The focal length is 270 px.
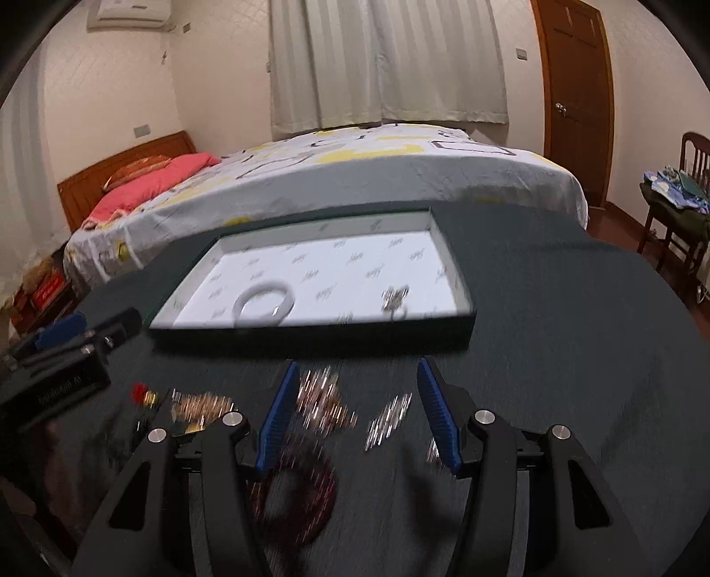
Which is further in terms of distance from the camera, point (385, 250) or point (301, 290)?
point (385, 250)

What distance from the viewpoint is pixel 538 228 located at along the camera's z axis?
0.351 metres

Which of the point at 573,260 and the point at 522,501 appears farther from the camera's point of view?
the point at 573,260

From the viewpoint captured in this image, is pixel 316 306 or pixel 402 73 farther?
pixel 402 73

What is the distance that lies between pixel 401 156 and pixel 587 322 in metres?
0.451

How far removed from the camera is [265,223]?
0.541m

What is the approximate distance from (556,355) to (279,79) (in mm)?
2100

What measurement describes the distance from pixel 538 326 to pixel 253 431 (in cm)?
23.4

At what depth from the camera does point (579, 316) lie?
0.663 ft

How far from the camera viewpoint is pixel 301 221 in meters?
0.369

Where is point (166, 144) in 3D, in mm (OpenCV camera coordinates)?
(-1498, -1196, 1464)

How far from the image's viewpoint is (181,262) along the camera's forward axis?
0.421 meters

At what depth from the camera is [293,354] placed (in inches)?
8.62

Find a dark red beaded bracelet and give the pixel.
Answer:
[295,493]

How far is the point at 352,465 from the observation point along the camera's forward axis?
14.4cm

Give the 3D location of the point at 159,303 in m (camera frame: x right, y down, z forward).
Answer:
(-0.237, 0.006, 0.260)

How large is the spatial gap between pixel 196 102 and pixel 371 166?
2.153 metres

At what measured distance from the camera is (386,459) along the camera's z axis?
144 mm
